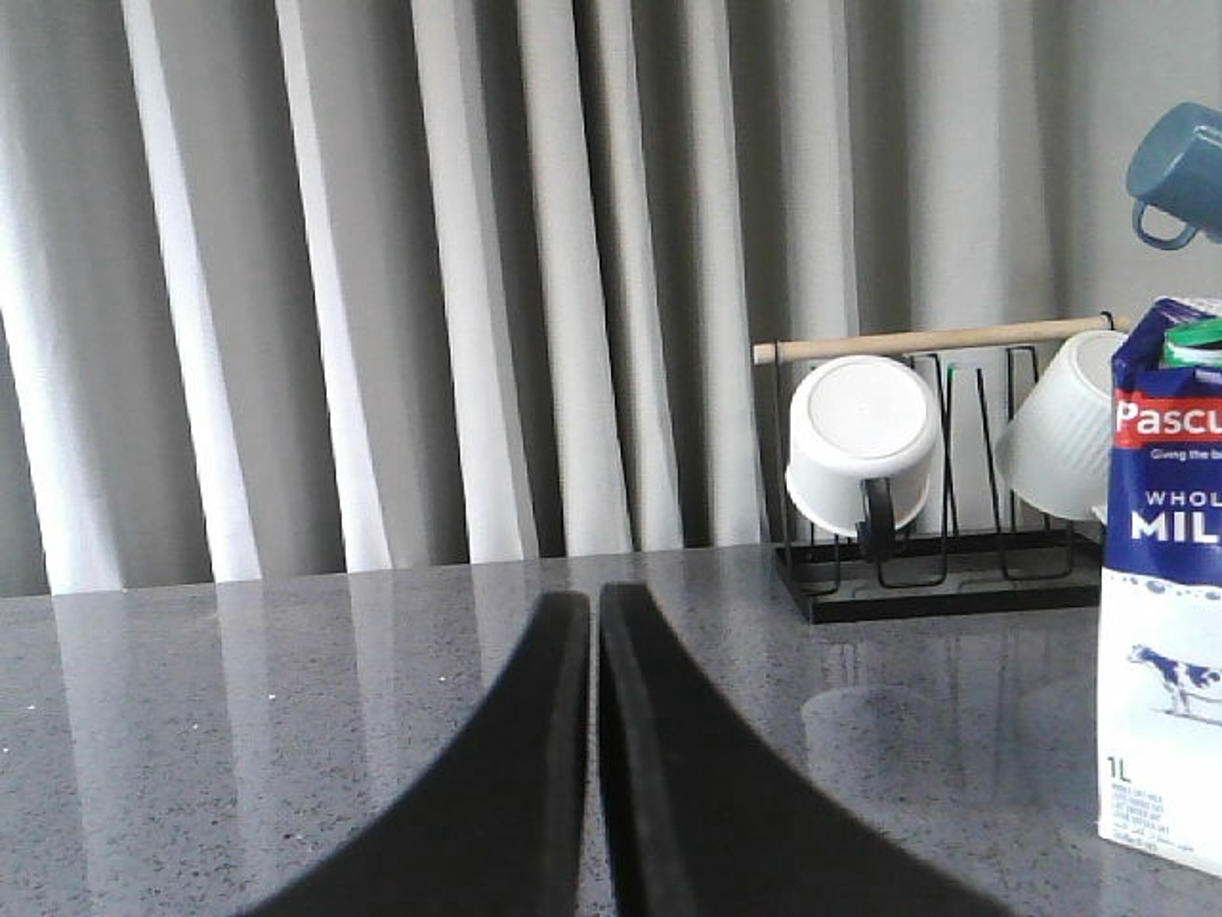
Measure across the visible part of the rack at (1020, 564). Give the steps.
True size ~ 18.5 cm
Edge pixels: (939, 334), (963, 612)
Apparent size = sqrt((963 - 939)**2 + (612 - 334)**2) = 279 px
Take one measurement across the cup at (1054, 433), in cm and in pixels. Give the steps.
True size ~ 11.0 cm
Edge pixels: (1046, 513), (1065, 344)
Apparent size = sqrt((1065 - 1046)**2 + (513 - 344)**2) = 170 px
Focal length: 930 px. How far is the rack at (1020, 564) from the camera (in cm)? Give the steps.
Distance from the camera = focal length * true size / apparent size = 930 * 18.5 / 279 = 61.7 cm
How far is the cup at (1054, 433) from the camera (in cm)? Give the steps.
Distance from the camera = focal length * true size / apparent size = 930 * 11.0 / 170 = 60.2 cm
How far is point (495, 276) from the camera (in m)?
0.771
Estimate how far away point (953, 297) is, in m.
0.759
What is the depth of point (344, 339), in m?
0.766
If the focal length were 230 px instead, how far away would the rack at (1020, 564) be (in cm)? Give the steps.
Distance from the camera = focal length * true size / apparent size = 230 * 18.5 / 279 = 15.3 cm
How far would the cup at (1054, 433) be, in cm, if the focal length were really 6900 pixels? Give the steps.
Distance from the camera = focal length * true size / apparent size = 6900 * 11.0 / 170 = 446.5 cm
